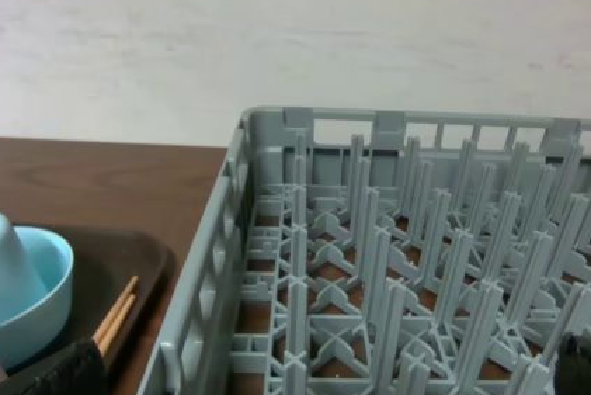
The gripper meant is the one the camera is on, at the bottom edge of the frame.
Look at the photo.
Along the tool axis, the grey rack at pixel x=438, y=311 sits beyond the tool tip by 20 cm.
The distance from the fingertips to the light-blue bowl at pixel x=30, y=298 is 27 cm.
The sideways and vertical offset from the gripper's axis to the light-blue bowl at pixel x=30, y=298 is 19 cm left and 10 cm down.
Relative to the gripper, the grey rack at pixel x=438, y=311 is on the right.
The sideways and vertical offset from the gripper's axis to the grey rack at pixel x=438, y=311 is 8 cm right and 13 cm down.
